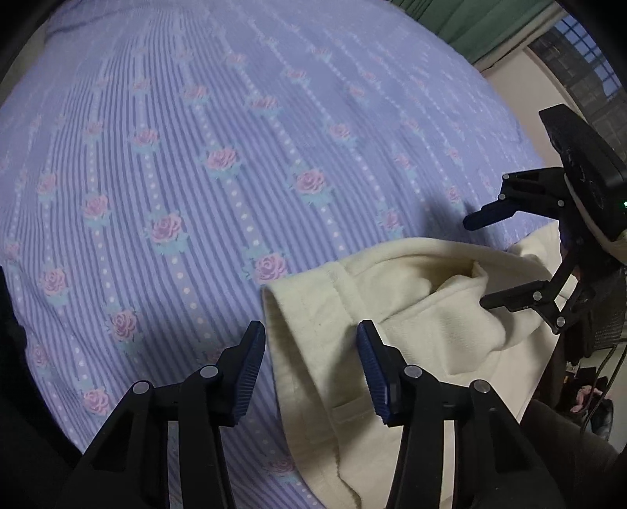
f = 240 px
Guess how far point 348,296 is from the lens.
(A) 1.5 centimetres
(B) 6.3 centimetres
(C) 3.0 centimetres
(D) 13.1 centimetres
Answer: D
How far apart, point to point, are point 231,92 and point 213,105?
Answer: 2.4 centimetres
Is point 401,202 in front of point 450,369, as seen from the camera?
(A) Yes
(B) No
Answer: B
